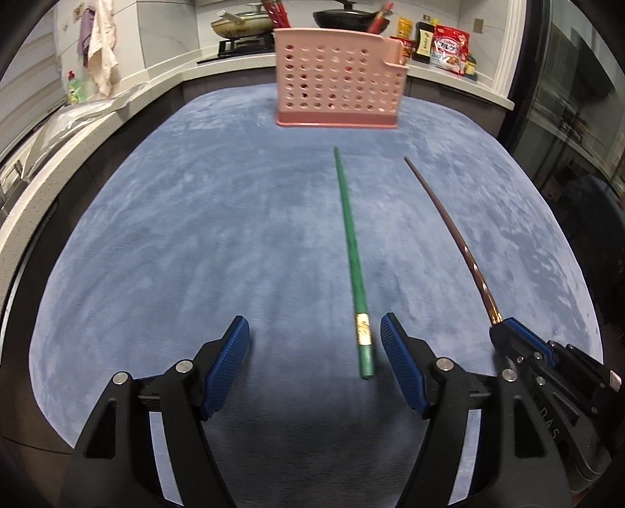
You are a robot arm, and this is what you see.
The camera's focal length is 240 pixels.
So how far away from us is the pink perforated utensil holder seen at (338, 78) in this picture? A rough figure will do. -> 253 mm
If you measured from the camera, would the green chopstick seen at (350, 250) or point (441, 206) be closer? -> The green chopstick seen at (350, 250)
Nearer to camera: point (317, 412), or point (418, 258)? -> Point (317, 412)
